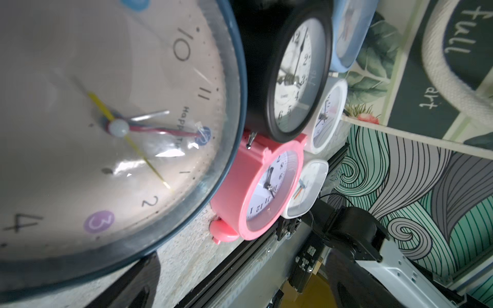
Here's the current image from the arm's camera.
[request] At what distance from the camera does the big teal alarm clock at (x=353, y=13) appear?
[reply] Approx. 0.168 m.
[request] The big teal alarm clock at (x=353, y=13) sideways from the fingers: how far?
[reply] Right: 0.108 m.
